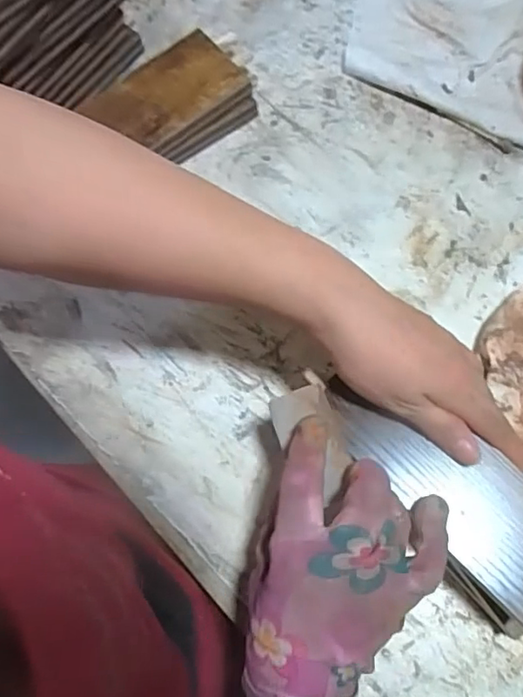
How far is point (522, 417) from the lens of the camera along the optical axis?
372 millimetres

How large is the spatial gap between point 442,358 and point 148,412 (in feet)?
0.730

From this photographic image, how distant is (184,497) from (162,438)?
0.047 meters

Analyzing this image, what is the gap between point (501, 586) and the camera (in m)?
0.290

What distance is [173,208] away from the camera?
27.5 centimetres

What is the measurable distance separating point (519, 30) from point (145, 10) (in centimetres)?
31.9

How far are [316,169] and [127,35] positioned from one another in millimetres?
190

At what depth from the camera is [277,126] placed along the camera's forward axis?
50.4 cm

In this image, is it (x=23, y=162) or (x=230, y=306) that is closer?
(x=23, y=162)

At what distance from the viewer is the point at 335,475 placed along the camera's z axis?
0.308 metres

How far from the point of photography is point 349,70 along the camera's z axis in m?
0.512

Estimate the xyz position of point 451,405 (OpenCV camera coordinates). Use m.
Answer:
(0.108, 0.033, 0.305)

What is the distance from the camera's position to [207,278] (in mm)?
286

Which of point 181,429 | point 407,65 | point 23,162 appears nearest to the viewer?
point 23,162

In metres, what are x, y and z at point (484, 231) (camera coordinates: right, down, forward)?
(0.181, -0.092, 0.446)

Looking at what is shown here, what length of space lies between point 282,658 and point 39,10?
0.459 metres

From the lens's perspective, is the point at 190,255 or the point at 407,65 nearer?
the point at 190,255

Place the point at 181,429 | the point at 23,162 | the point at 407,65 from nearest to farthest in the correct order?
the point at 23,162
the point at 181,429
the point at 407,65

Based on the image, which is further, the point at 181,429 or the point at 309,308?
the point at 181,429

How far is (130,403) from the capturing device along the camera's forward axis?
433 mm

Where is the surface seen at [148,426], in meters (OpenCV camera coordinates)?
(-0.077, 0.060, 0.425)

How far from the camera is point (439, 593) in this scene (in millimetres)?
357

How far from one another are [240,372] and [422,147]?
0.244 m
